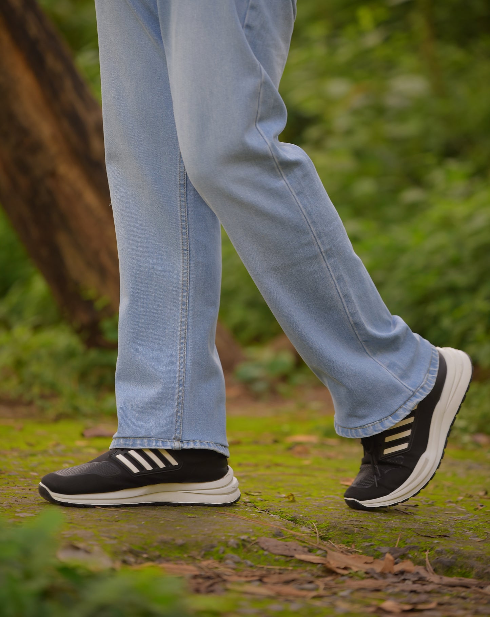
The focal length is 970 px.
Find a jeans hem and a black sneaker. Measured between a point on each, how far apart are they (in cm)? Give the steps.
Jeans hem: at (167, 444), depth ≈ 140.1 cm
Black sneaker: at (144, 479), depth ≈ 140.6 cm
Difference across the image ≈ 6.2 cm
Depth difference = 140.6 − 140.1 = 0.5 cm
Distance = √(difference across the image² + depth difference²) = √(6.2² + 0.5²) = 6.2 cm
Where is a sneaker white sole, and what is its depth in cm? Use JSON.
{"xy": [155, 495], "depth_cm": 142.5}
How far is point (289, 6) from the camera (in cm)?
138.5
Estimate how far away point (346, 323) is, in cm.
137.2
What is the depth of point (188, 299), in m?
1.44
